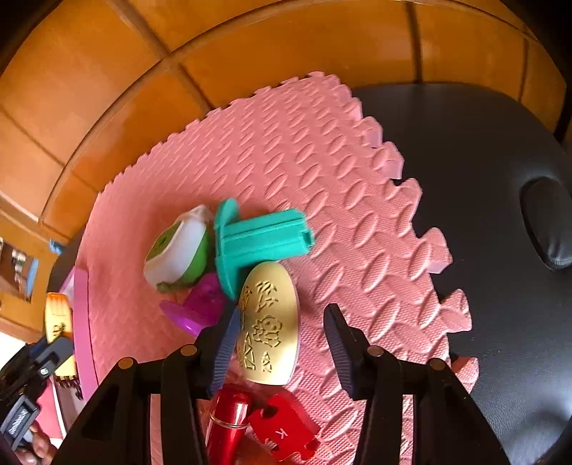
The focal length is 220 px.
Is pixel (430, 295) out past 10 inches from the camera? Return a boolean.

False

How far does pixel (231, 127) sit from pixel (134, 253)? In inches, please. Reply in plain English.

approx 8.1 inches

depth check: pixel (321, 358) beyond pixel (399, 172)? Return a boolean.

False

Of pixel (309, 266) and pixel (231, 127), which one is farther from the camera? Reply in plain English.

Pixel (231, 127).

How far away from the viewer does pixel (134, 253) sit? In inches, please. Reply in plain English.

Depth: 9.0 inches.

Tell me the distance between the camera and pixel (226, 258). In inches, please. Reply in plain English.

Its depth is about 5.2 inches.

